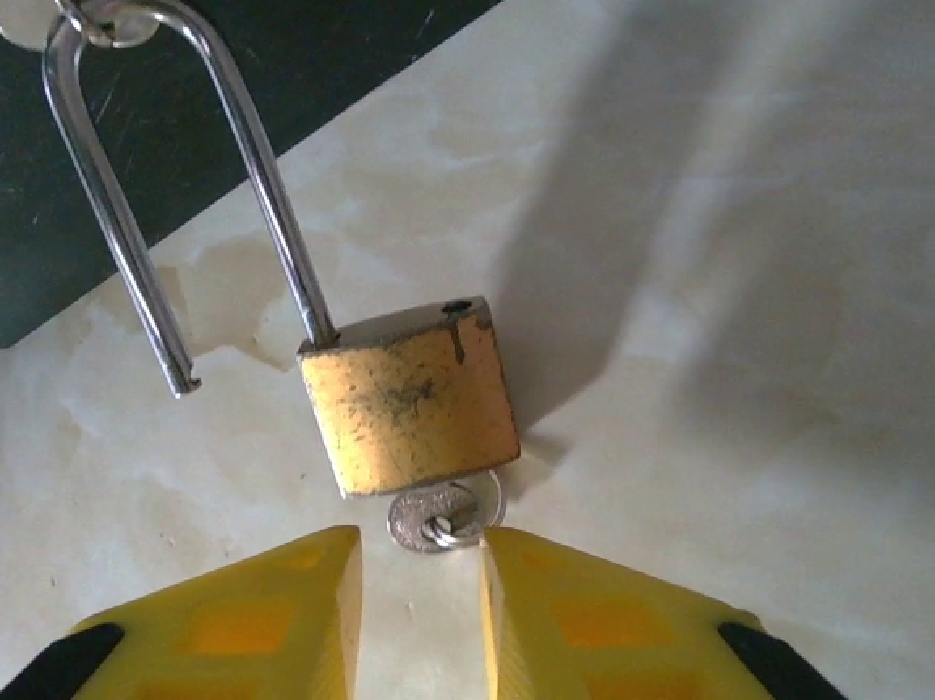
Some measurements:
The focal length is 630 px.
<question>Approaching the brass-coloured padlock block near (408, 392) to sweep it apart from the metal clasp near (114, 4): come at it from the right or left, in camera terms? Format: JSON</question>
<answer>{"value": "left"}</answer>
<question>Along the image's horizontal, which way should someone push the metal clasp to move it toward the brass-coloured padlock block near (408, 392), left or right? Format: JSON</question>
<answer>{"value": "right"}</answer>
